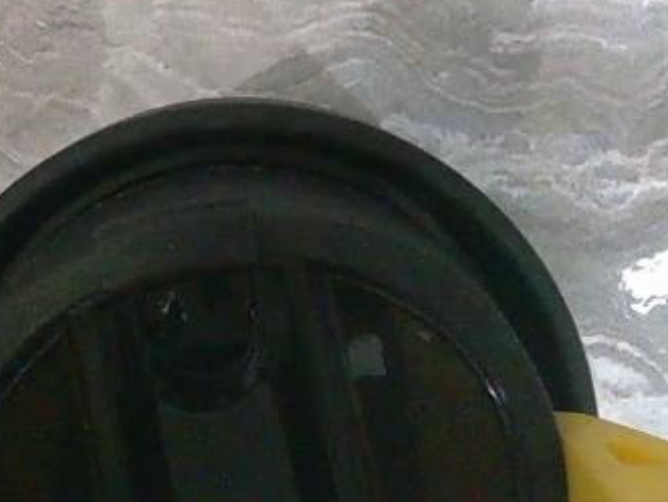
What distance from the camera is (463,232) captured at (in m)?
0.098

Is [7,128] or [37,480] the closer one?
[37,480]

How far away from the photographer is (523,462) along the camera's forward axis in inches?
3.42

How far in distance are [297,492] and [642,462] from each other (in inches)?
1.38

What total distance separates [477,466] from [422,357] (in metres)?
0.013

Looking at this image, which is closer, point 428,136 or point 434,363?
point 434,363

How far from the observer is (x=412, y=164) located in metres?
0.094

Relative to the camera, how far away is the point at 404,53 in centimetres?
14.0

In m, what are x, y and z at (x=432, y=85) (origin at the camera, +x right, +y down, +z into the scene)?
(0.017, -0.030, 0.141)

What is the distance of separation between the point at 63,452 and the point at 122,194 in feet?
0.096

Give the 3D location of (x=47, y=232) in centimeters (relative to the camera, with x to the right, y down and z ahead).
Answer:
(-3.4, -0.2, 9.2)

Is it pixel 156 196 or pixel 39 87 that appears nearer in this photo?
pixel 156 196

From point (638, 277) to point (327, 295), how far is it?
8.5 cm

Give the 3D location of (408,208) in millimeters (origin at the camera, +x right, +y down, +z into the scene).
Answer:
(9, -5, 94)

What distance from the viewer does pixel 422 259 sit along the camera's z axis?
82 mm

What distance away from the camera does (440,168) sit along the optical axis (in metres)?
0.096

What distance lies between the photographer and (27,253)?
9.3 centimetres

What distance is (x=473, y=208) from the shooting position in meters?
0.096

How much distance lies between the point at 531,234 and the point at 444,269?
0.068 meters

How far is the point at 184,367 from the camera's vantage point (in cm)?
8.1
